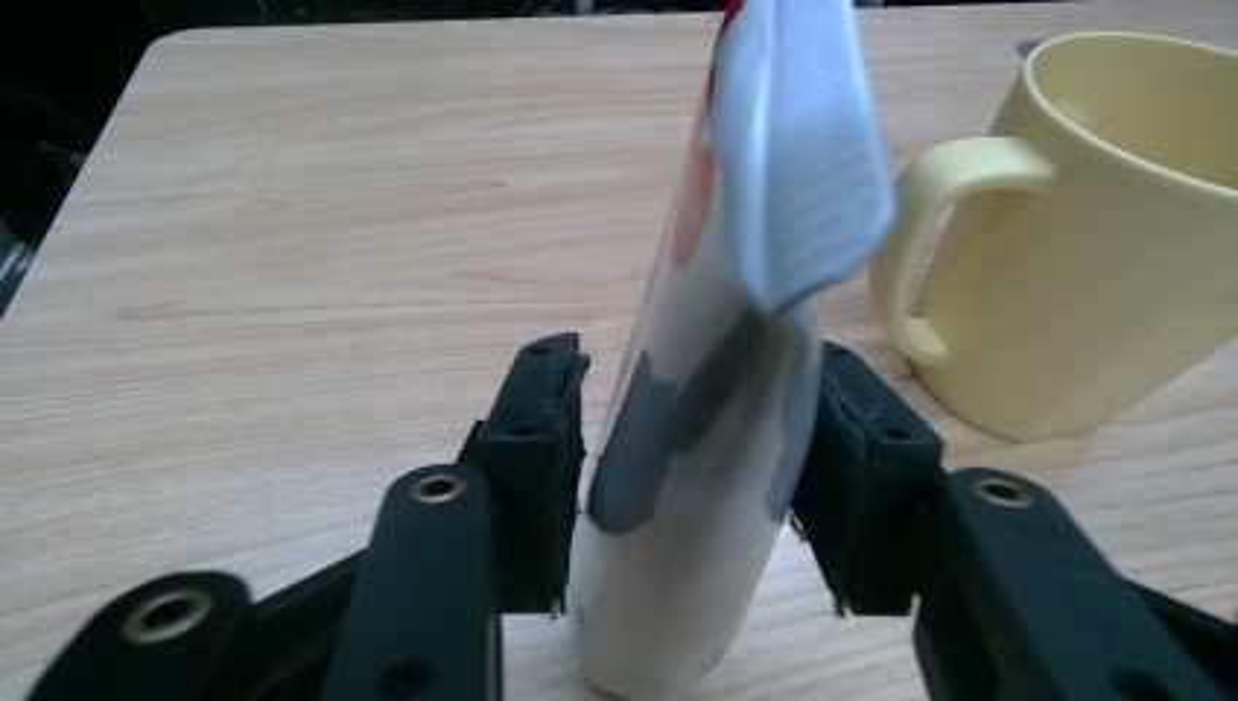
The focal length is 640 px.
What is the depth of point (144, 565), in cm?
16.6
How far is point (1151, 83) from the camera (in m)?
0.189
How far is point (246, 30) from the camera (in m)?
0.364
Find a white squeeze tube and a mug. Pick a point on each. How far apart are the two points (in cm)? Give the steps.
White squeeze tube: at (783, 200), depth ≈ 6.2 cm
Mug: at (1075, 302), depth ≈ 16.4 cm
Offset across the image ≈ 10.3 cm
Depth offset = 16.4 − 6.2 = 10.2 cm
Distance = √(offset across the image² + depth offset²) = √(10.3² + 10.2²) = 14.5 cm
